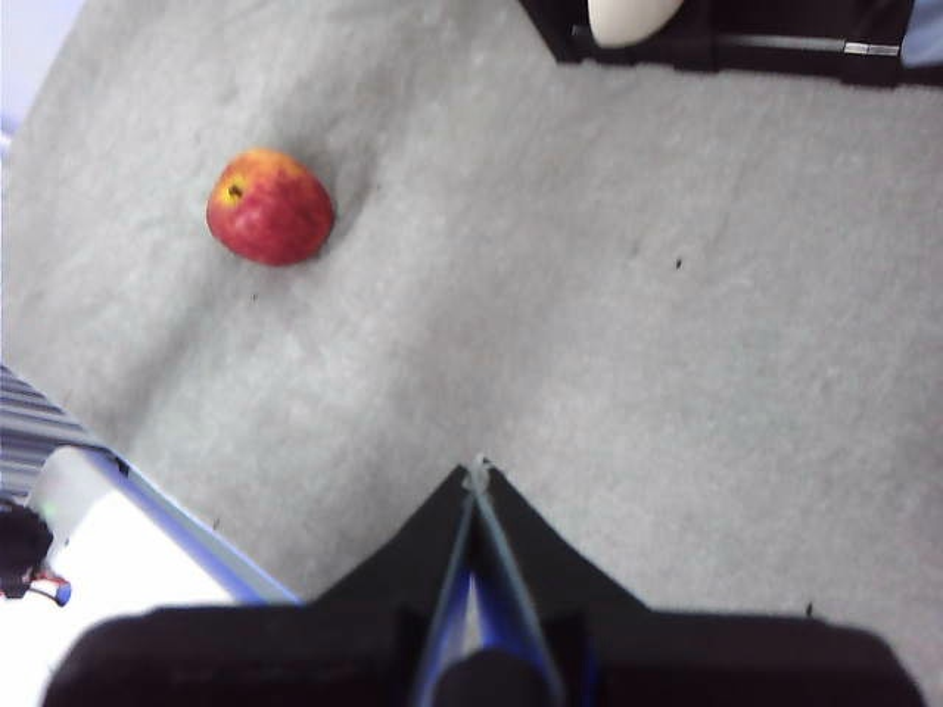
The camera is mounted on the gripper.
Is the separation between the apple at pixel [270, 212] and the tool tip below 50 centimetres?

Yes.

